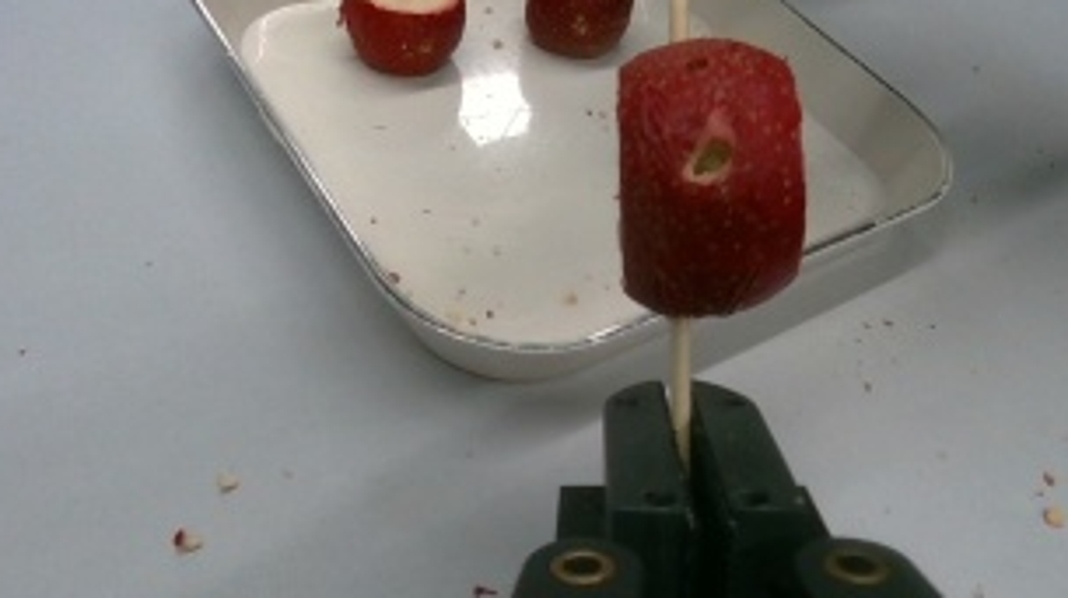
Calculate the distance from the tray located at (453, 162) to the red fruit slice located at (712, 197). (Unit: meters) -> Approximately 0.11 meters.
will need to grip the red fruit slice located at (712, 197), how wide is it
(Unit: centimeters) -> Approximately 2 centimeters.
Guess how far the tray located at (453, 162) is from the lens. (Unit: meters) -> Approximately 0.18 meters.
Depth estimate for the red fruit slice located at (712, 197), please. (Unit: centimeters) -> Approximately 8 centimeters.
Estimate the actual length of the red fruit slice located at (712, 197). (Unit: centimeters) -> Approximately 3 centimeters.
